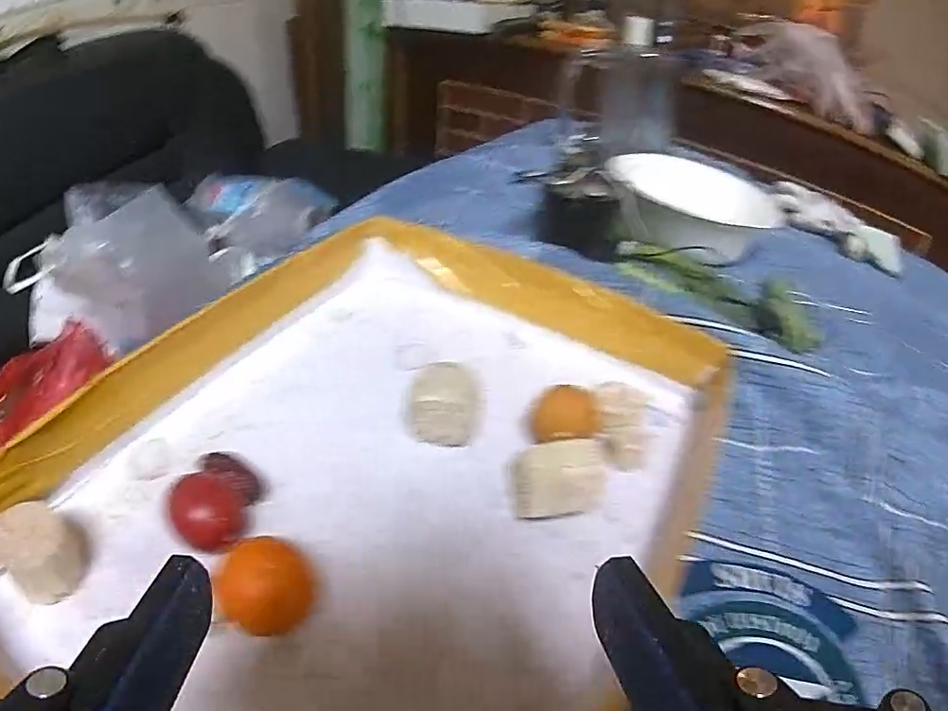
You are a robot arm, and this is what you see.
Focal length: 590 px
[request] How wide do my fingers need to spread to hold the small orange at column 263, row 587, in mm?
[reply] approximately 34 millimetres
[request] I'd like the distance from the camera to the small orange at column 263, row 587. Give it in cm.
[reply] approximately 18.4 centimetres
